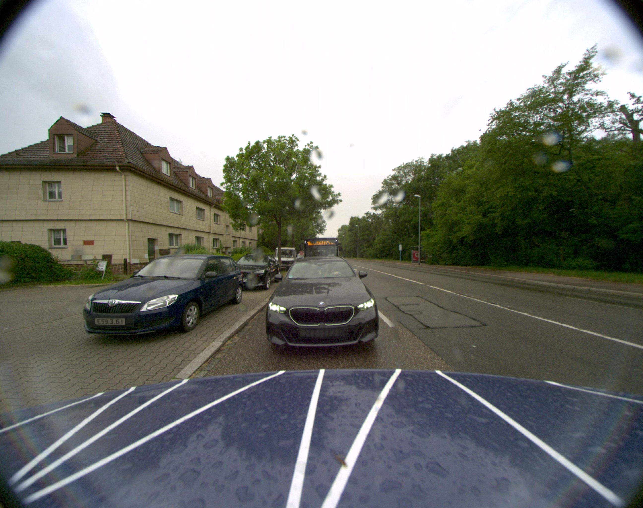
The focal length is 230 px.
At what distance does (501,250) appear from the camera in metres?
21.5

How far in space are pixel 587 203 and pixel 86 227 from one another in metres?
29.4

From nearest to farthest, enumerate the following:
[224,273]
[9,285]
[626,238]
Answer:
[224,273] < [9,285] < [626,238]

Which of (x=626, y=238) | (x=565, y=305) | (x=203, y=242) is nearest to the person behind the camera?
(x=565, y=305)

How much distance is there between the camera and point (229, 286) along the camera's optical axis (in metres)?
5.99

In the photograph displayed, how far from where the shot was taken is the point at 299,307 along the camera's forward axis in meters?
3.44

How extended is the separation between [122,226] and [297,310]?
1479 centimetres

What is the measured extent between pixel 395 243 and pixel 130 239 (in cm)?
4371

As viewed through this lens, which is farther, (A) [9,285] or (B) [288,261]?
(B) [288,261]

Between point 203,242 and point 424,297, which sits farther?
point 203,242

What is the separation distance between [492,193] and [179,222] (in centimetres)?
2380

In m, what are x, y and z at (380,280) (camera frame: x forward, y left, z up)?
(13.36, -3.43, -1.40)

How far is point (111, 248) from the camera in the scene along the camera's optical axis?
1294cm

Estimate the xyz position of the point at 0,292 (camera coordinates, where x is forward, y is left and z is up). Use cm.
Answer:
(941, 1343, -150)

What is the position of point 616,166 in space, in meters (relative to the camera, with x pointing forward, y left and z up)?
(12.36, -16.10, 4.93)

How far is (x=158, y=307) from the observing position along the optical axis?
148 inches

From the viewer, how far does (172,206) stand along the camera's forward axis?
56.0 ft

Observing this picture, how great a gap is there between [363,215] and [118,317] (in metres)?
73.1

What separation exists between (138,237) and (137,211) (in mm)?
1518

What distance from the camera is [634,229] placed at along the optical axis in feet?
37.4

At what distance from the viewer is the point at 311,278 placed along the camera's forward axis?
271 inches

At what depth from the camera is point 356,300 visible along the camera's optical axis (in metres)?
3.81
